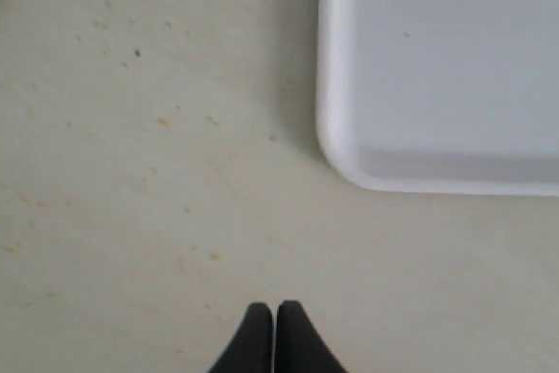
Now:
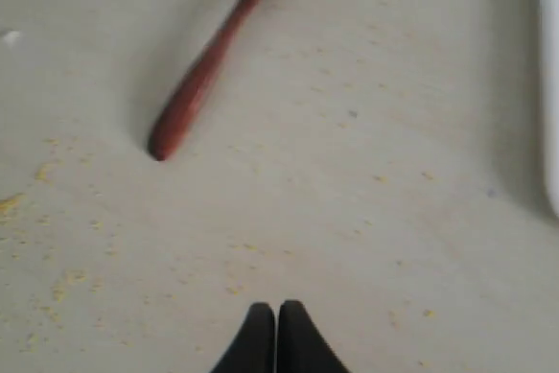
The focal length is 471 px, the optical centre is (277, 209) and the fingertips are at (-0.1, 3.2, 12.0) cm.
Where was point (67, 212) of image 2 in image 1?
out of view
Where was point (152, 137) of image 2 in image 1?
out of view
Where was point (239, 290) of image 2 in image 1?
[18, 248]
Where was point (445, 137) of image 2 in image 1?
[231, 81]
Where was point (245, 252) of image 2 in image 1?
[22, 206]
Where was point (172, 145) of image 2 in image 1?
out of view
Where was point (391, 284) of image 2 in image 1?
[179, 231]
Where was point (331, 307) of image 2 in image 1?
[119, 259]
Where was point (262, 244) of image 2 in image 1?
[40, 194]
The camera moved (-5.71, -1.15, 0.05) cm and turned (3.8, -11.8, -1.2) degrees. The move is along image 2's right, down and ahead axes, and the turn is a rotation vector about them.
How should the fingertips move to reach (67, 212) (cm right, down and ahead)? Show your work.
Same point in image 1: out of view, so can't triangulate
Estimated depth ≈ 26.5 cm
Right of the camera = (x - centre x) · depth / focal length = (67 - 277) · 26.5 / 471 = -11.8 cm
Down from the camera = (y - centre y) · depth / focal length = (212 - 209) · 26.5 / 471 = 0.2 cm
Offset = (right, down, depth) - fingertips = (-11.8, 0.2, 26.5) - (-0.1, 3.2, 12.0) = (-11.7, -3.0, 14.5) cm
Between the fingers? no
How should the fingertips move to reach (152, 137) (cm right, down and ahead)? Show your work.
Same point in image 1: out of view, so can't triangulate
Estimated depth ≈ 25.2 cm
Right of the camera = (x - centre x) · depth / focal length = (152 - 277) · 25.2 / 471 = -6.7 cm
Down from the camera = (y - centre y) · depth / focal length = (137 - 209) · 25.2 / 471 = -3.9 cm
Offset = (right, down, depth) - fingertips = (-6.7, -3.9, 25.2) - (-0.1, 3.2, 12.0) = (-6.6, -7.1, 13.2) cm
Between the fingers? no
